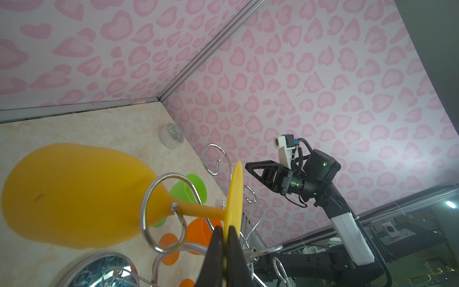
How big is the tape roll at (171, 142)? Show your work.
Real span ≈ 9.4 cm
Edges: (163, 126), (178, 145)
Apparent span = √((178 - 163)² + (145 - 126)²) = 24 px
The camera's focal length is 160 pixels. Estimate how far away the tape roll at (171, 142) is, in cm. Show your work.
Depth = focal length × real span / apparent span = 160 × 9.4 / 24 = 62.7 cm
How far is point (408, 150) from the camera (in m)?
0.669
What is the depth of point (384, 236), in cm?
72.2
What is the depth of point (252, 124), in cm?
78.6
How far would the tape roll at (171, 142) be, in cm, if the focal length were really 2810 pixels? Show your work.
Depth = focal length × real span / apparent span = 2810 × 9.4 / 24 = 1100.6 cm
